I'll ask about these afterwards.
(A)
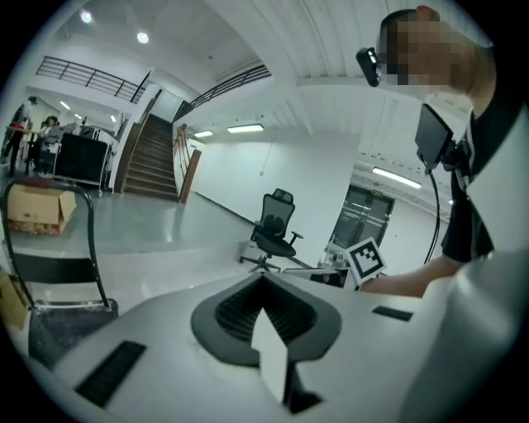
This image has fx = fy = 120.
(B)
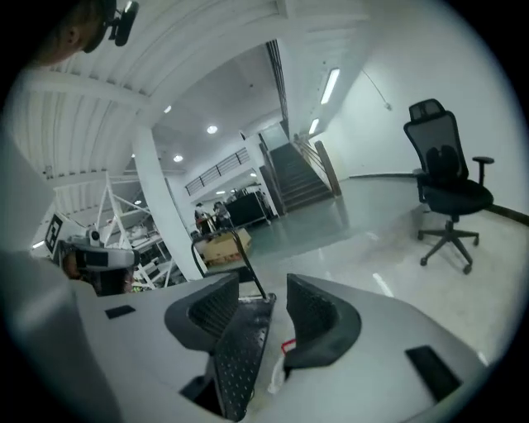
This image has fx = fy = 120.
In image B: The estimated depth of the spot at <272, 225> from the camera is 2.47 metres.
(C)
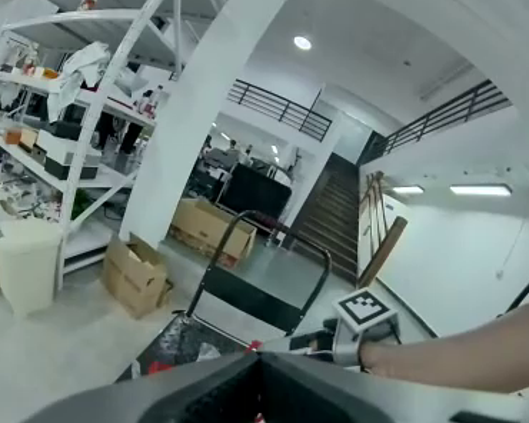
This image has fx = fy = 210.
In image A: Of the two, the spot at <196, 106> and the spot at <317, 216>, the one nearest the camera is the spot at <317, 216>.
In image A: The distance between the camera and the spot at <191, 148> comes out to 4.01 metres.
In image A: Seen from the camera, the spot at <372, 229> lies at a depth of 3.57 metres.
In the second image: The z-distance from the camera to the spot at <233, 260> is 1.59 metres.
